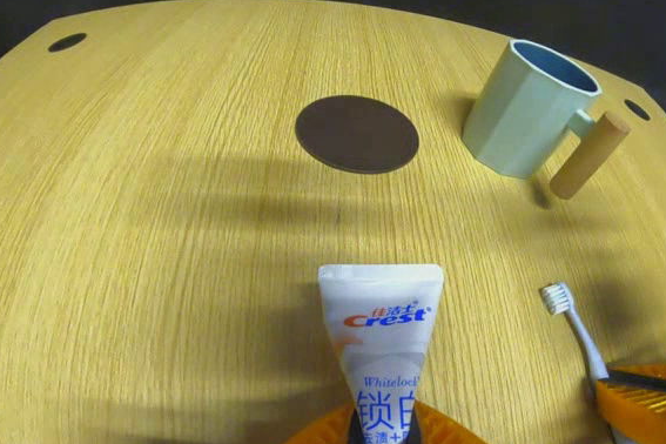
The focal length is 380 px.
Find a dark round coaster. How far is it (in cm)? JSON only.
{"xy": [356, 134], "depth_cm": 26.4}
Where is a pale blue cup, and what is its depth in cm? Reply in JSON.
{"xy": [525, 107], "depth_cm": 22.9}
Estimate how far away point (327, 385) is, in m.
0.17
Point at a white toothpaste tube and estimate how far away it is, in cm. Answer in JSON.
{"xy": [381, 334], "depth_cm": 12.8}
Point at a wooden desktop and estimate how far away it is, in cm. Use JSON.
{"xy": [99, 263], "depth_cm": 16.9}
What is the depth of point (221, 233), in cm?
19.9
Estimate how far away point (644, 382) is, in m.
0.17
